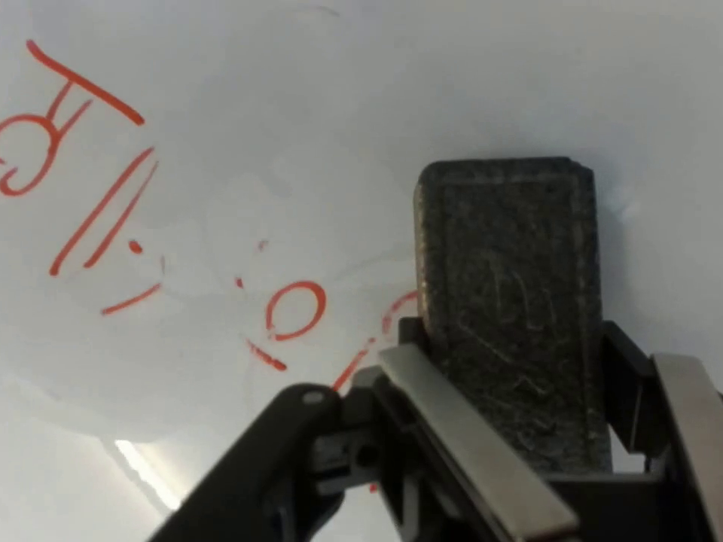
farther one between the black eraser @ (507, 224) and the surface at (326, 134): the surface at (326, 134)
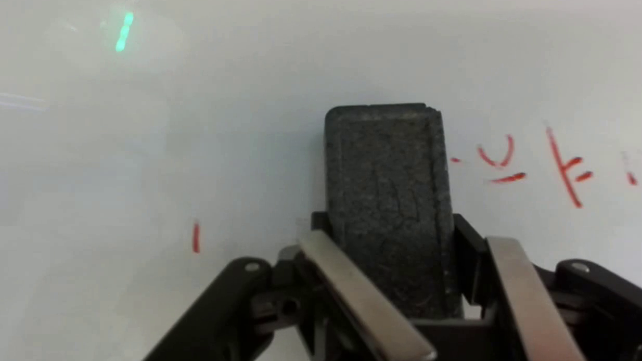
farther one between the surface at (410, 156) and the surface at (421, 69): the surface at (421, 69)
